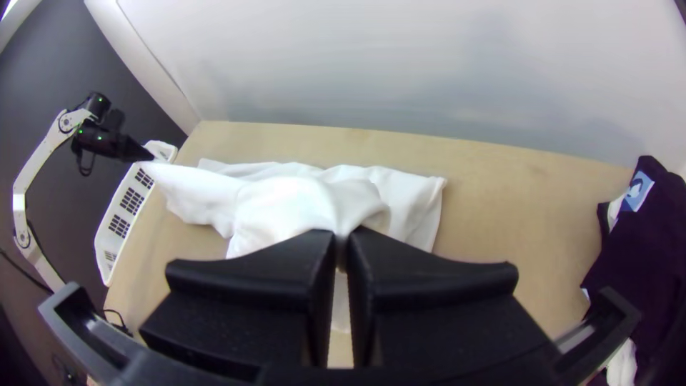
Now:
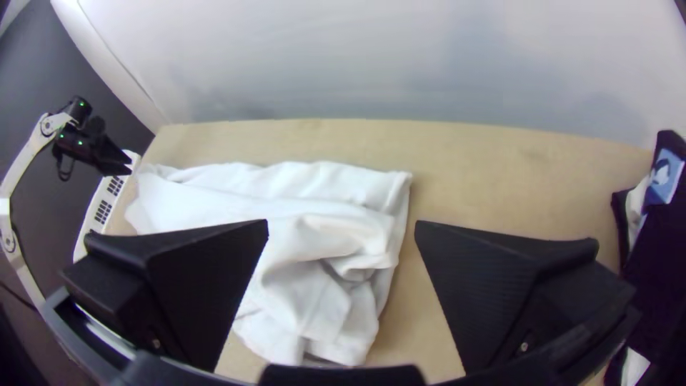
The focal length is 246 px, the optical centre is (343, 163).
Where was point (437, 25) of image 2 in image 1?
[467, 57]
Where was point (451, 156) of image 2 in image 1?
[473, 167]
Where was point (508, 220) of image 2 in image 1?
[514, 218]
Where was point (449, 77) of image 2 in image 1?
[472, 100]
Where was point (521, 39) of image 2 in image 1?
[534, 73]
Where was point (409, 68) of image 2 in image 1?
[440, 90]
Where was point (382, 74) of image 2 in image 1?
[417, 94]
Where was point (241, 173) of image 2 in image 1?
[303, 172]
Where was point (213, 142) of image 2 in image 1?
[262, 142]
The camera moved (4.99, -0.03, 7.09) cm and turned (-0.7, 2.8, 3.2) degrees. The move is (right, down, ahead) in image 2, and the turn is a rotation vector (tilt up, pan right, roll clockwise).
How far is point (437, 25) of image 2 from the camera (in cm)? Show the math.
In image 1: (467, 57)
Lens distortion: too large to triangulate
Depth by eye ≈ 28.9 cm
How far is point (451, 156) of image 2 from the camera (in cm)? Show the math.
In image 1: (473, 167)
Lens distortion: too large to triangulate
Depth by eye ≈ 25.4 cm
